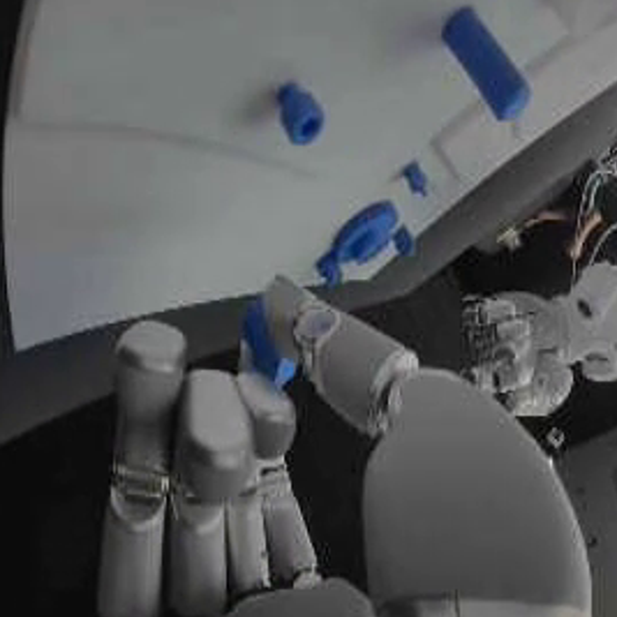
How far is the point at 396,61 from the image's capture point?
0.111 metres

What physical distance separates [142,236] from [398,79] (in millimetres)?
123

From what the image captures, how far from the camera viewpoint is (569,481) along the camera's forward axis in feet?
6.177

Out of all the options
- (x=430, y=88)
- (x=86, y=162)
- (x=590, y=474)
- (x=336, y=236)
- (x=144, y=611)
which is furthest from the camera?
(x=590, y=474)

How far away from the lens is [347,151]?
15.3 centimetres

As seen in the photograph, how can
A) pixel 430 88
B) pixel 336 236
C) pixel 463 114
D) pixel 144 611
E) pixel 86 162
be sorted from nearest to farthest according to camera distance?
pixel 144 611, pixel 86 162, pixel 430 88, pixel 463 114, pixel 336 236

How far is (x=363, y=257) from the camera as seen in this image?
10.43 inches

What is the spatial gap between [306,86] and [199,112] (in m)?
0.037

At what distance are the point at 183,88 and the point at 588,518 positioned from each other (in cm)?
288.0

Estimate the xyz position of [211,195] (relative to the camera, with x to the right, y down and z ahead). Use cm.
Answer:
(-4.3, -4.2, 13.7)

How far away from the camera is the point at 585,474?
1.768 m

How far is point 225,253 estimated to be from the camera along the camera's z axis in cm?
18.4

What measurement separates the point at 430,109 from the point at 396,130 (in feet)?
0.077

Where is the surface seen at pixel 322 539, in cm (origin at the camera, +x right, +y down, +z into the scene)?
(3.1, 42.9, 63.4)

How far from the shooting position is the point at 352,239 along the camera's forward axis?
0.245 metres

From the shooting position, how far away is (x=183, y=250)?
158 mm

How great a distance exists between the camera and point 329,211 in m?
0.213

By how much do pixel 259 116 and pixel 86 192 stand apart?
6.3 centimetres

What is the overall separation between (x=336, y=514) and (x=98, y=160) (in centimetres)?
77.2

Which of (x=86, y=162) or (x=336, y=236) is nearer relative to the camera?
(x=86, y=162)

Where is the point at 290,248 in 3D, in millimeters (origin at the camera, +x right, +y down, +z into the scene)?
(-13, -35, 226)

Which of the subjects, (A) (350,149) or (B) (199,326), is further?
(B) (199,326)

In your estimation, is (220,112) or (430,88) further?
(430,88)
